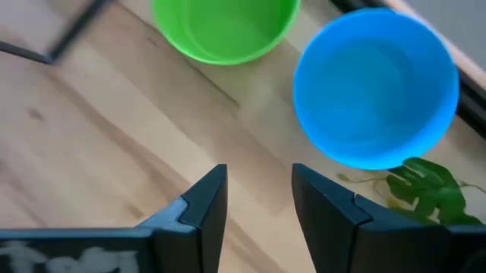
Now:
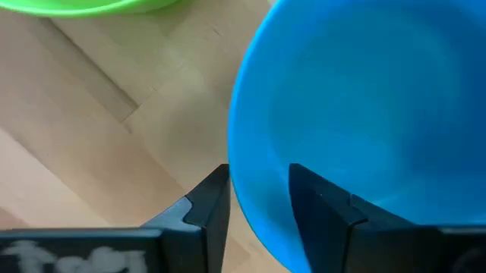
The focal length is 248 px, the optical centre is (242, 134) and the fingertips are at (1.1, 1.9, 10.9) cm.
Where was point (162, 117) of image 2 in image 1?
[254, 113]
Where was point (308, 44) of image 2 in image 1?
[324, 66]
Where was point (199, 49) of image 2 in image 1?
[269, 77]
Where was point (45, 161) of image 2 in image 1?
[194, 139]
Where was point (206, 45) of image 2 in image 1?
[272, 75]
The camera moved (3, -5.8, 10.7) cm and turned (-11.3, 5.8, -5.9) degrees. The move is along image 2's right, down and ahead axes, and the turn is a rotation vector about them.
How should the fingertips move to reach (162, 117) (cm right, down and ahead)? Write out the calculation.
In image 1: (254, 113)
Lens distortion: small
With the camera's turn undone = (254, 113) rotated by (11.3, -5.8, 5.9) degrees = (234, 62)
Parallax in x = 234 - 162 = 72 px
Pixels from centre = 234 - 242 = -8 px
Depth = (focal length * move right - pixels from centre * move ahead) / parallax = (248 * 3 - (-8) * 10.7) / 72 = (744 - (-85.6)) / 72 = 829.6 / 72 = 11.5 cm
Right of the camera = (x - centre x) * depth / focal length = (162 - 242) * 11.5 / 248 = -3.7 cm
Down from the camera = (y - centre y) * depth / focal length = (117 - 134) * 11.5 / 248 = -0.8 cm
Offset = (right, down, depth) - fingertips = (-3.7, -0.8, 11.5) - (1.1, 1.9, 10.9) = (-4.8, -2.7, 0.6) cm
Is that point where the fingertips would close? no
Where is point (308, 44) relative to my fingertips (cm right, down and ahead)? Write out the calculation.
In image 1: (324, 66)
Lens distortion: small
With the camera's turn undone = (324, 66) rotated by (11.3, -5.8, 5.9) degrees = (311, 21)
Parallax in y = 21 - 44 = -23 px
Pixels from centre = 21 - 134 = -113 px
Depth = (focal length * move down - pixels from centre * move ahead) / parallax = (248 * (-5.8) - (-113) * 10.7) / (-23) = (-1438.4 - (-1209.1)) / (-23) = -229.3 / (-23) = 10.0 cm
Right of the camera = (x - centre x) * depth / focal length = (308 - 242) * 10.0 / 248 = 2.7 cm
Down from the camera = (y - centre y) * depth / focal length = (44 - 134) * 10.0 / 248 = -3.6 cm
Offset = (right, down, depth) - fingertips = (2.7, -3.6, 10.0) - (1.1, 1.9, 10.9) = (1.6, -5.5, -0.9) cm
Is that point where the fingertips would close? no
